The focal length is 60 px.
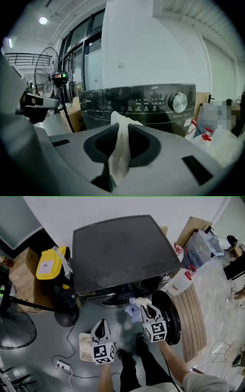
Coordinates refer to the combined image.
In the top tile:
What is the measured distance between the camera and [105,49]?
936 mm

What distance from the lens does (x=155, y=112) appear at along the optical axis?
158 mm

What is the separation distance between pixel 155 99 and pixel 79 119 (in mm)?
1332

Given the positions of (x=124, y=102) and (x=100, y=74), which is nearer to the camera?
(x=124, y=102)

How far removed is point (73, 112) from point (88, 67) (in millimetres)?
1373

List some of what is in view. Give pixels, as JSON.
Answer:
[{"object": "cloth", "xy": [120, 151]}]

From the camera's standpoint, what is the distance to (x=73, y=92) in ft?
6.18

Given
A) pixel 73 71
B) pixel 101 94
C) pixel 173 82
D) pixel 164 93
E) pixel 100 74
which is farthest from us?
pixel 73 71

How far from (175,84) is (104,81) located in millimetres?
1079

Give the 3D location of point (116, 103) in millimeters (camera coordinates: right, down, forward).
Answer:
(-26, 28, 200)

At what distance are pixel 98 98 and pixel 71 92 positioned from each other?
262.6cm

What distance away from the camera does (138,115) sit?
171 millimetres

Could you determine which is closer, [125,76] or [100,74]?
[125,76]

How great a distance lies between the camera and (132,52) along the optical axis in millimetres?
831

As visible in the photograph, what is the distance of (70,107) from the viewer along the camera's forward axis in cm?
112.1

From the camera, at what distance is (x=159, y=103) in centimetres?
15.4

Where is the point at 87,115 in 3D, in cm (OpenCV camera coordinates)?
(-20.5, 11.4, 29.2)

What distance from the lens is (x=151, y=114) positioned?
0.16 m
